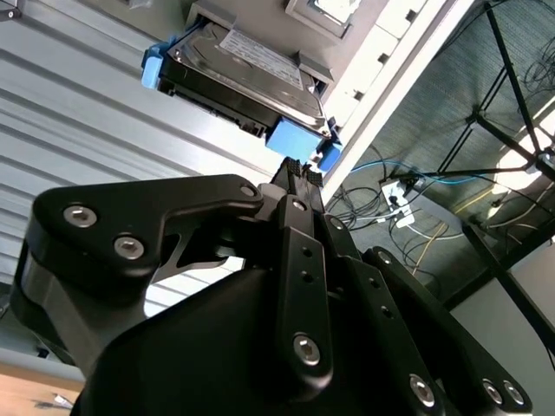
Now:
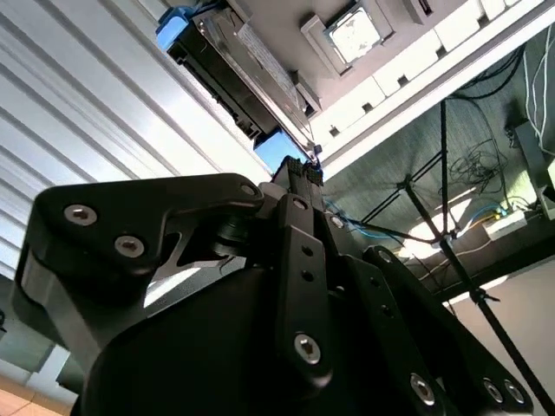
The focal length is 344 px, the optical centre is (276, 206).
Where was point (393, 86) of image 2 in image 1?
[402, 26]
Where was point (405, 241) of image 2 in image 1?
[495, 176]
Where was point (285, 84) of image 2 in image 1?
[285, 71]
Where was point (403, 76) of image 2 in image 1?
[410, 11]
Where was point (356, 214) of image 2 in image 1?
[431, 165]
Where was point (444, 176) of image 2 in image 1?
[517, 92]
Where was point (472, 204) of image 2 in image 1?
out of view
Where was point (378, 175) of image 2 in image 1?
[441, 117]
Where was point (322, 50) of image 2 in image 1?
[313, 22]
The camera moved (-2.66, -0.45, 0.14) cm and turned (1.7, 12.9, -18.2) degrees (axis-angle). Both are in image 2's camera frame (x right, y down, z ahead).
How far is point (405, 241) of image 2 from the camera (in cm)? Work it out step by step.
Match in image 1: (495, 176)
Lens distortion: small
Without the rotation = (495, 176) rotated by (-1.7, -12.9, 18.2) degrees = (397, 240)
Disparity in x = 397 - 405 = -8 px, too small to triangulate
Estimated depth ≈ 146.4 cm
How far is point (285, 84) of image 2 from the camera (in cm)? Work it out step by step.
Match in image 1: (285, 71)
Lens distortion: small
Without the rotation = (285, 71) rotated by (-1.7, -12.9, 18.2) degrees = (249, 79)
Disparity in x = 249 - 285 = -36 px
Pixels from centre = 249 - 276 = -27 px
Depth = (focal length · move right - pixels from centre · move ahead) / disparity = (344 · (-2.66) - (-27) · 0.14) / (-36) = (-915.04 - (-3.78)) / (-36) = -911.26 / (-36) = 25.3 cm
